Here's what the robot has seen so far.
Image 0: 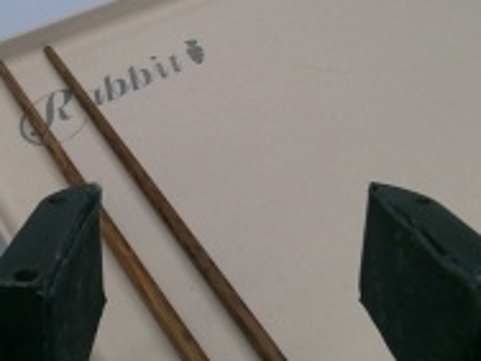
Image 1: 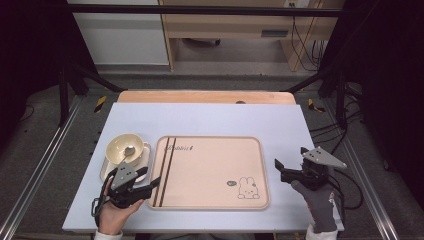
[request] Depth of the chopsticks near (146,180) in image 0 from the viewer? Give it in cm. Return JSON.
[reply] {"result_cm": 21.4}
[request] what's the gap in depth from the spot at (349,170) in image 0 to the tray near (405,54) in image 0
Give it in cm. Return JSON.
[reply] {"result_cm": 5.6}
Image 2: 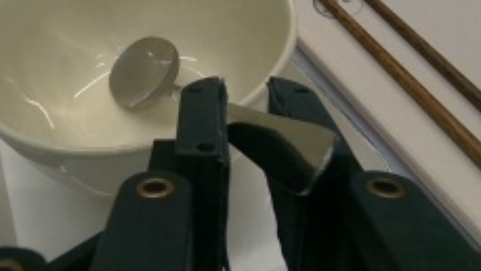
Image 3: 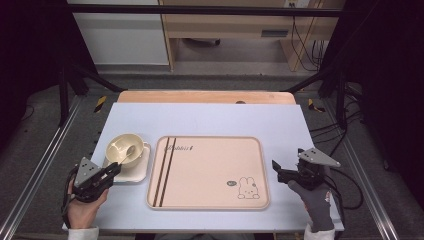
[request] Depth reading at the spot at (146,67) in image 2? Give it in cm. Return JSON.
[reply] {"result_cm": 20.6}
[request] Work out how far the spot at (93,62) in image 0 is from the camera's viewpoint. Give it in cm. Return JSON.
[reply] {"result_cm": 26.7}
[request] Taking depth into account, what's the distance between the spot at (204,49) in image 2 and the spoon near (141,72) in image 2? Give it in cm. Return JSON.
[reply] {"result_cm": 3.2}
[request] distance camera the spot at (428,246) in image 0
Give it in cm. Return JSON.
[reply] {"result_cm": 8.4}
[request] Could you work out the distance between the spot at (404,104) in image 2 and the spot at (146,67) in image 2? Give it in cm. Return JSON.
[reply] {"result_cm": 12.2}
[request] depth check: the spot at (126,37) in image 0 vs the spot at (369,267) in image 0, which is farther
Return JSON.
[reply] {"result": "spot at (126,37) in image 0"}
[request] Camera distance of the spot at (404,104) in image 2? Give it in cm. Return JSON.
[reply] {"result_cm": 22.2}
